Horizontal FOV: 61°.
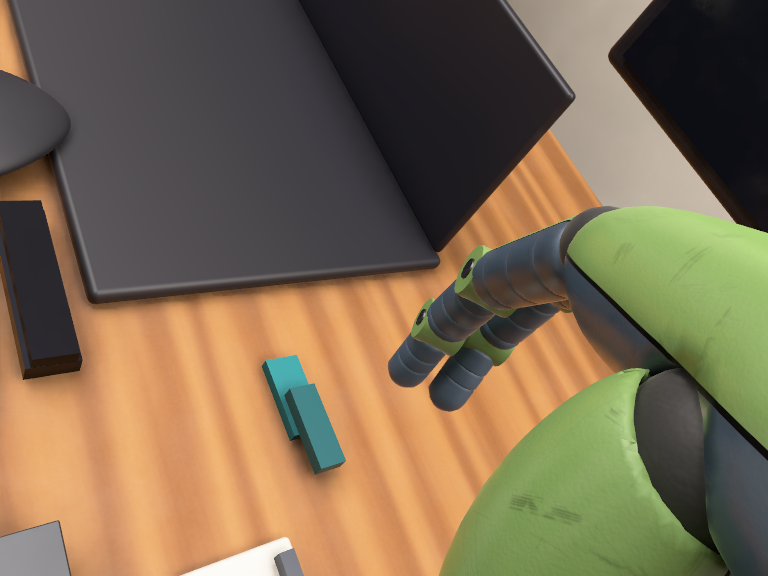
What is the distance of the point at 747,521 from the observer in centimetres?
6.2

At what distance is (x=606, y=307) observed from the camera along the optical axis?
0.323ft

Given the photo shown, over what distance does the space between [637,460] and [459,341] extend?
0.426ft

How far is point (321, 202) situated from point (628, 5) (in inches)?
50.29

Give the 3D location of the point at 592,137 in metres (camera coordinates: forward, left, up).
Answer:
(1.643, -0.525, 0.379)

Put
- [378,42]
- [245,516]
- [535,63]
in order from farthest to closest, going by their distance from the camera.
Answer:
1. [378,42]
2. [535,63]
3. [245,516]

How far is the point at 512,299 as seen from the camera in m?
0.162

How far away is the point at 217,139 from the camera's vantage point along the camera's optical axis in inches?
22.56

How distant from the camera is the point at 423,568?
450 millimetres

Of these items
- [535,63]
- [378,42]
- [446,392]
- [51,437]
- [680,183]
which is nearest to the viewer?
[446,392]

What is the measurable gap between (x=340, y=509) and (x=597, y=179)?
139.1 centimetres

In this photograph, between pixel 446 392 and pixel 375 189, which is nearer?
pixel 446 392

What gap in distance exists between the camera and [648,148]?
1.529 m

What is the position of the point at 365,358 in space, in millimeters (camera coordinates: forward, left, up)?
(531, 15, -57)

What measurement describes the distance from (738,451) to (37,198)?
504mm

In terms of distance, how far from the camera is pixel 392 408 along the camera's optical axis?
1.692 feet

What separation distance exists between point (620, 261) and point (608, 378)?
0.023 meters

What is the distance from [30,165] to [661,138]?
138.2cm

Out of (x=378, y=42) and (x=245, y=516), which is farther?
(x=378, y=42)

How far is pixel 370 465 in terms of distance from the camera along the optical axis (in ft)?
1.564

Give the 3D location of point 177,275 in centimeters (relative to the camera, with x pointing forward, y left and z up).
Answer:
(47.3, 15.0, 0.9)

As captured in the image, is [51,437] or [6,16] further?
[6,16]

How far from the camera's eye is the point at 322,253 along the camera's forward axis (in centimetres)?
55.5
